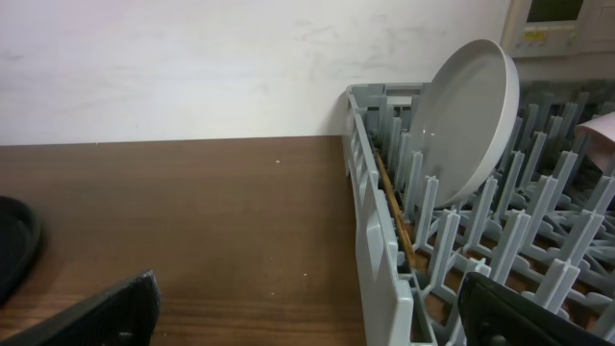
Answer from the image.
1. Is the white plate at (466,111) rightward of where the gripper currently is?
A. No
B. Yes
B. Yes
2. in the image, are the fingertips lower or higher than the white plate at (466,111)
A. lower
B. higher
A. lower
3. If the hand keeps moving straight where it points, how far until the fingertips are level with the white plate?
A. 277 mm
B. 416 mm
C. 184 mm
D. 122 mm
A. 277 mm
